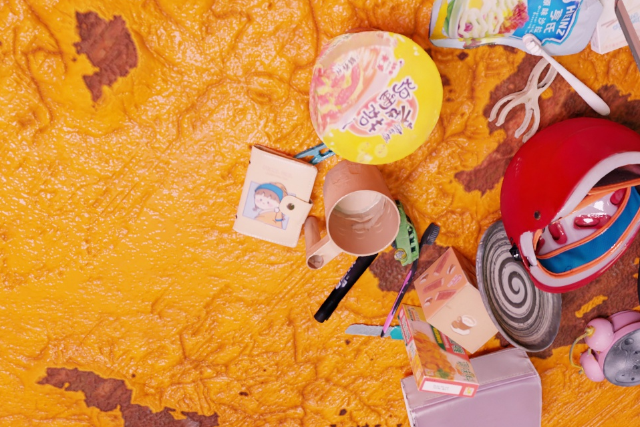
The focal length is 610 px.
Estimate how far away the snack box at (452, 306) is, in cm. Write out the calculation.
Edges: (435, 260), (475, 352)
Actual size: about 13.6 cm
Size in pixels = sqrt((475 - 435)^2 + (352 - 260)^2) = 100 px
Depth = focal length * actual size / size in pixels = 610 * 13.6 / 100 = 83.0 cm
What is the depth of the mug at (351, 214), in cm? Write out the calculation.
Edges: (352, 162), (352, 255)
Actual size: about 11.1 cm
Size in pixels = 255 - 162 = 93 px
Depth = focal length * actual size / size in pixels = 610 * 11.1 / 93 = 72.8 cm
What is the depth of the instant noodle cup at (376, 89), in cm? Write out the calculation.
Edges: (309, 95), (443, 95)
Actual size: about 14.5 cm
Size in pixels = 443 - 309 = 134 px
Depth = focal length * actual size / size in pixels = 610 * 14.5 / 134 = 66.0 cm
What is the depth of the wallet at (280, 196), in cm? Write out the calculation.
Edges: (286, 155), (266, 241)
Actual size: about 10.7 cm
Size in pixels = sqrt((286 - 266)^2 + (241 - 155)^2) = 88 px
Depth = focal length * actual size / size in pixels = 610 * 10.7 / 88 = 74.2 cm
